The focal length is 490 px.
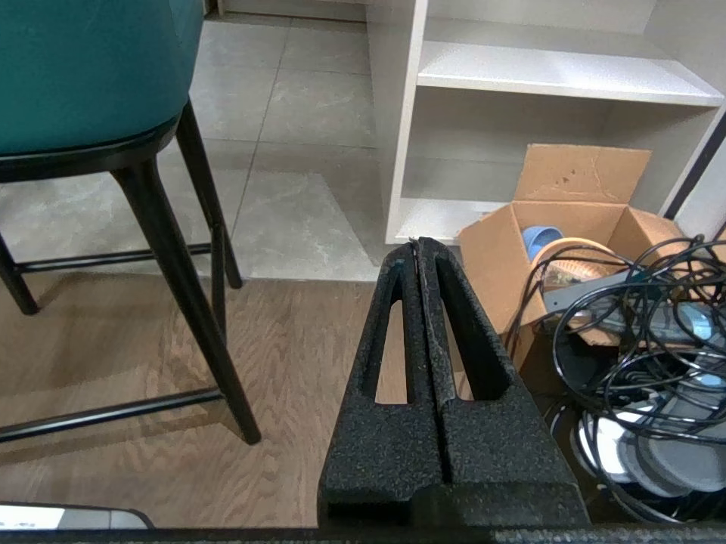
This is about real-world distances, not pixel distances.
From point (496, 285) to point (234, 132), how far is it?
105.1cm

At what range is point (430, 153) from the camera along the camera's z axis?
50.21 inches

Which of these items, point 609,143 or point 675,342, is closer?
point 675,342

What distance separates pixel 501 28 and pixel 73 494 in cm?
114.9

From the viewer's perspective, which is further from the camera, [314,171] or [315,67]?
[315,67]

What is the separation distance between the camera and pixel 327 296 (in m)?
1.055

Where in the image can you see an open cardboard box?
[573, 227]

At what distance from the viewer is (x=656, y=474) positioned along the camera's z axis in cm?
50.7

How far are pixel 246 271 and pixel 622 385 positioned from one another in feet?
2.595

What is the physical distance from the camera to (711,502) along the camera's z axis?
50.1 centimetres

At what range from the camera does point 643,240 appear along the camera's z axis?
35.77 inches

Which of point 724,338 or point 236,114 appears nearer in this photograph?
point 724,338

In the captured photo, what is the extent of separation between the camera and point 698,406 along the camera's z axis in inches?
21.16

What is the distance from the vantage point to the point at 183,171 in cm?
136.5

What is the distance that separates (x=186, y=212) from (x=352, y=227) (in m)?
0.419

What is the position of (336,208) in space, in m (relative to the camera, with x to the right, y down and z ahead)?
(-0.070, -0.165, 1.280)

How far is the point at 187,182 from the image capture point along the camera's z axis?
133.0 cm

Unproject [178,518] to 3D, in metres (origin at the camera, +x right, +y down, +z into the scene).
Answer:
(-0.272, 0.363, 0.717)
